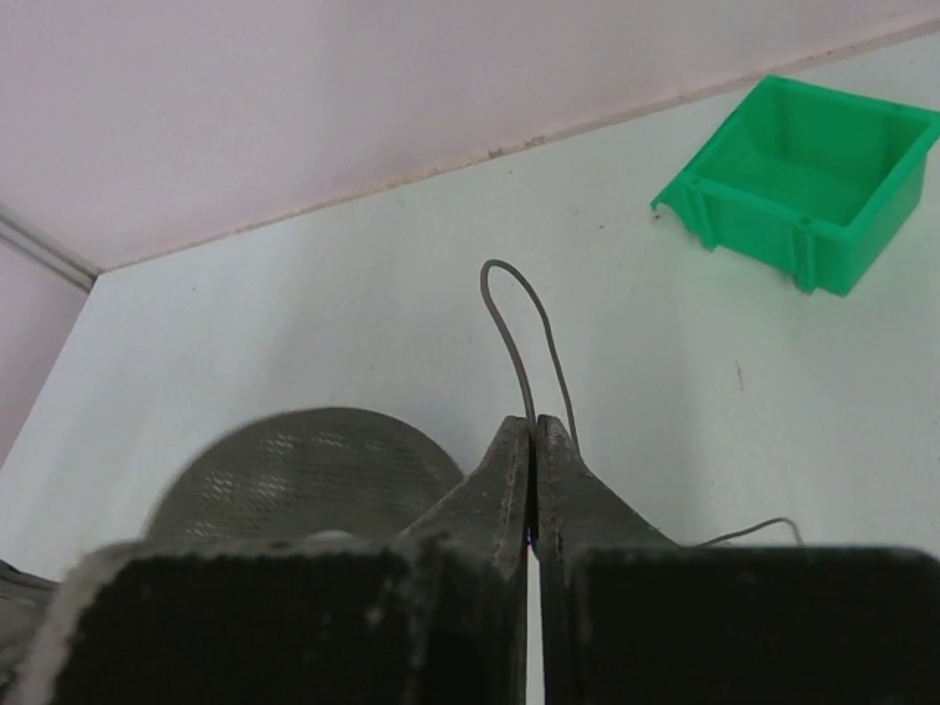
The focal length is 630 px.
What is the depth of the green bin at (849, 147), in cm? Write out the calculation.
Real size ≈ 13.0 cm
Edges: (759, 259), (834, 91)
Size in the image = √((834 − 759)² + (259 − 91)²) = 184 px
Depth = focal length × real size ÷ size in the image = 630 × 13.0 ÷ 184 = 44.5 cm
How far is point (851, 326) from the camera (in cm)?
44.9
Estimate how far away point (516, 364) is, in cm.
54.1
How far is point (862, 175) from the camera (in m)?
0.484
